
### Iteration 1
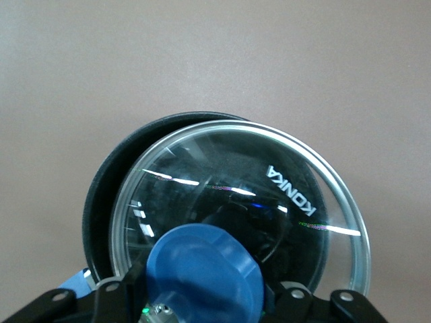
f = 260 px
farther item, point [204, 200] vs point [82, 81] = point [82, 81]

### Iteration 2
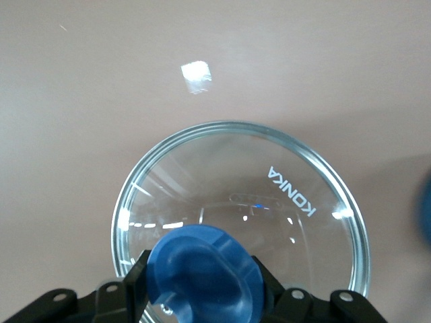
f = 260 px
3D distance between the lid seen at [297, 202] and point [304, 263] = 0.081m
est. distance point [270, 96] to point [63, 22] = 0.242m

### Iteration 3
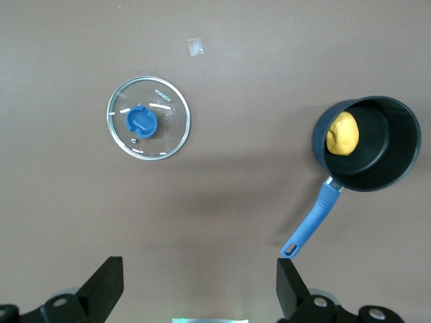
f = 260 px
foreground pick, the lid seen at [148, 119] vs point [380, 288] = the lid seen at [148, 119]
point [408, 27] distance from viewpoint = 0.479m
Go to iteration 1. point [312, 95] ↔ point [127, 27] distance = 0.189m
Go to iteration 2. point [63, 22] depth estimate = 0.285m
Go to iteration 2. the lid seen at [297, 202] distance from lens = 0.304m
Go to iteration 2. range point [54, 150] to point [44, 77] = 0.088m
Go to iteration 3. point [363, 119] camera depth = 0.517m
